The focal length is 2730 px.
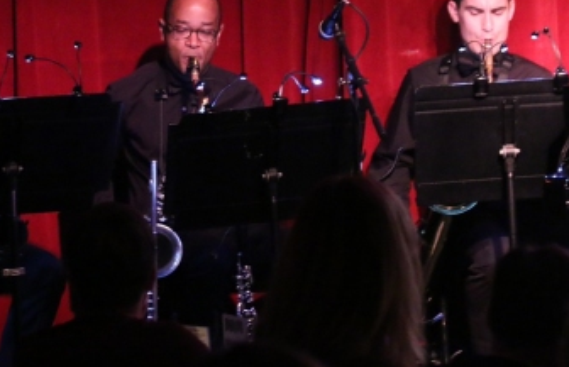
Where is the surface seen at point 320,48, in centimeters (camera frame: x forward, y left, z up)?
(1258, -17, 63)

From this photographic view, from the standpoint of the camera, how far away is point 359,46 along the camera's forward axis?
12460 millimetres

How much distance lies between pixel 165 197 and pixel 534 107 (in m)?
1.45

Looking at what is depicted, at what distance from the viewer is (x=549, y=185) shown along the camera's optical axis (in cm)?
1030

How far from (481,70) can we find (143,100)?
1.68 m

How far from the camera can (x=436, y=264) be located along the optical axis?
11506 millimetres

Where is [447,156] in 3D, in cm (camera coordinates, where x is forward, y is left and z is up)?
(1021, -61, 10)

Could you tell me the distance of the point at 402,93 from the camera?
1185 cm

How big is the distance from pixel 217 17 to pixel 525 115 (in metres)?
2.16

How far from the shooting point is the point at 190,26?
11.8m

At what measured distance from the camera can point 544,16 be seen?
1212cm

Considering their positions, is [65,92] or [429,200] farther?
[65,92]

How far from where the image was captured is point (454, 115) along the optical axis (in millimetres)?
10058

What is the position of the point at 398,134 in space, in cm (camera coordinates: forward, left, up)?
(1166, -49, 21)

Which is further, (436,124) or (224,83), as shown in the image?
(224,83)

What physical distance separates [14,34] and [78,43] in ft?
2.20

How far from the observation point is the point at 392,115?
39.0 ft

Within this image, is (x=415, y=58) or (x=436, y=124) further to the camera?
(x=415, y=58)

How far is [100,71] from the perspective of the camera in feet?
42.5

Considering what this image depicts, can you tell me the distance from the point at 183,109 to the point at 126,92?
0.26 meters

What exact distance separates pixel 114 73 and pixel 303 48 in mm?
928
